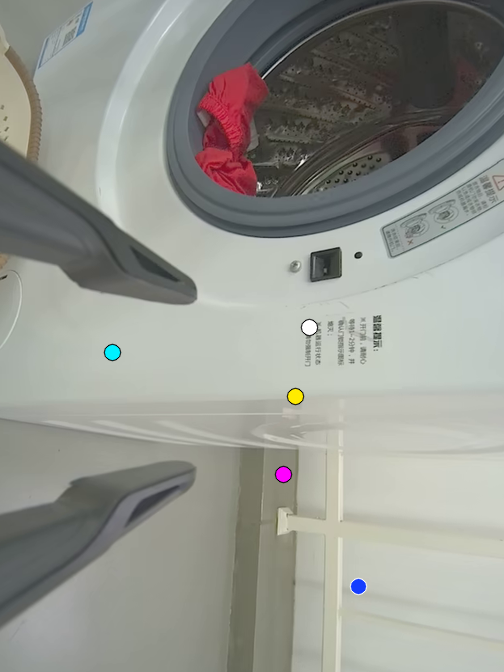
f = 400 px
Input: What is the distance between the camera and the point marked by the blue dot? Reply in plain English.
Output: Depth: 42.6 in.
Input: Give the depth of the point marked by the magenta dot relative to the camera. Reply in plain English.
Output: 47.8 in.
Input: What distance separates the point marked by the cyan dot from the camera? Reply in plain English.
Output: It's roughly 13.2 in from the lens.
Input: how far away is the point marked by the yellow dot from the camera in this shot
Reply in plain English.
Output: Roughly 10.0 in from the viewpoint.
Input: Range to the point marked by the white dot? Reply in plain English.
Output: It's 10.2 in away.
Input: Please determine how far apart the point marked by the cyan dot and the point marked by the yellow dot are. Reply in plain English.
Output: The distance is about 6.8 in.
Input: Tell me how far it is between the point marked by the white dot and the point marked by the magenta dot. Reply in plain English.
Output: They're about 41.3 in apart.
